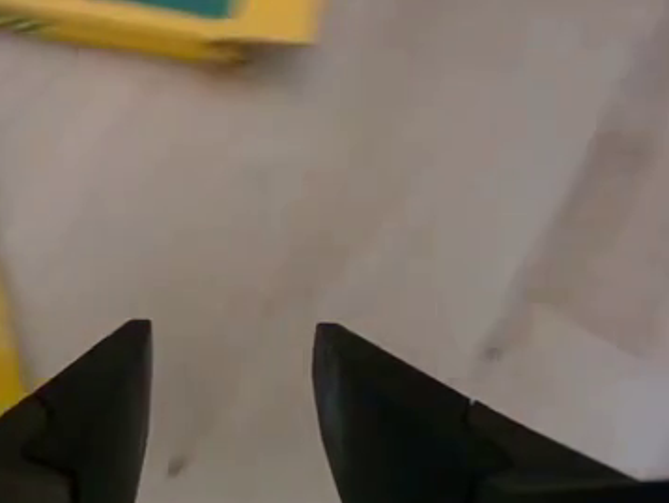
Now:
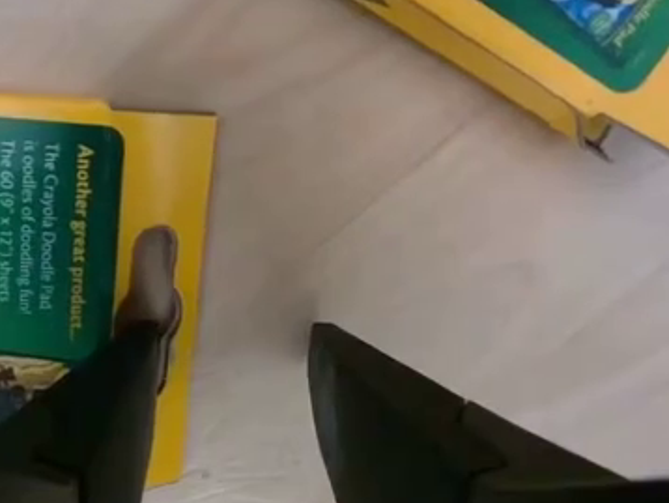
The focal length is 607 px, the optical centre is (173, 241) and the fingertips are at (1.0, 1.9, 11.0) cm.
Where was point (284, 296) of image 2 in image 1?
[76, 242]
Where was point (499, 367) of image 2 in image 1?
[277, 255]
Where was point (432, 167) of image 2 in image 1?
[149, 121]
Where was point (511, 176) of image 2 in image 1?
[207, 109]
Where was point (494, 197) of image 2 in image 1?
[203, 126]
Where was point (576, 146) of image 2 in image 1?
[238, 69]
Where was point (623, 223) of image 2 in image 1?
[306, 111]
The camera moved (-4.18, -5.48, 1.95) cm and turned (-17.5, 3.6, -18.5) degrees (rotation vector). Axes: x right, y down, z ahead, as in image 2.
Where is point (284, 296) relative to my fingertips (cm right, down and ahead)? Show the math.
In image 1: (76, 242)
Lens distortion: small
With the camera's turn undone = (76, 242) rotated by (17.5, -3.6, 18.5) degrees = (66, 12)
Disparity in y = 12 − 296 = -284 px
Pixels from centre = 12 − 241 = -229 px
Depth = (focal length × move down − pixels from centre × move ahead) / disparity = (607 × (-5.48) − (-229) × 1.95) / (-284) = (-3326.36 − (-446.55)) / (-284) = -2879.81 / (-284) = 10.1 cm
Right of the camera = (x − centre x) × depth / focal length = (284 − 173) × 10.1 / 607 = 1.8 cm
Down from the camera = (y − centre y) × depth / focal length = (296 − 241) × 10.1 / 607 = 0.9 cm
Offset = (right, down, depth) − fingertips = (1.8, 0.9, 10.1) − (1.0, 1.9, 11.0) = (0.8, -1.0, -0.9) cm
Between the fingers? maybe
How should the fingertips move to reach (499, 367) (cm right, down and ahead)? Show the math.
In image 1: (277, 255)
Lens distortion: small
With the camera's turn undone = (277, 255) rotated by (17.5, -3.6, 18.5) degrees = (262, 97)
Disparity in y = 97 − 367 = -270 px
Pixels from centre = 97 − 241 = -144 px
Depth = (focal length × move down − pixels from centre × move ahead) / disparity = (607 × (-5.48) − (-144) × 1.95) / (-270) = (-3326.36 − (-280.8)) / (-270) = -3045.56 / (-270) = 11.3 cm
Right of the camera = (x − centre x) × depth / focal length = (499 − 173) × 11.3 / 607 = 6.1 cm
Down from the camera = (y − centre y) × depth / focal length = (367 − 241) × 11.3 / 607 = 2.3 cm
Offset = (right, down, depth) − fingertips = (6.1, 2.3, 11.3) − (1.0, 1.9, 11.0) = (5.1, 0.4, 0.3) cm
Between the fingers? no
